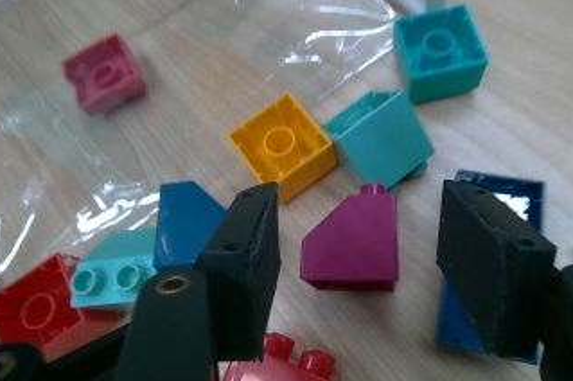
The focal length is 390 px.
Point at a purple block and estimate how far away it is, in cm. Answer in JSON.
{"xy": [349, 256], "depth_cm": 12.4}
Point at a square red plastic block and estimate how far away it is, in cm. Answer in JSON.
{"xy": [282, 376], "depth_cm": 11.5}
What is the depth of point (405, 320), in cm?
14.6
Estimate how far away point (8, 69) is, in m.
0.223
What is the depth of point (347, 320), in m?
0.148
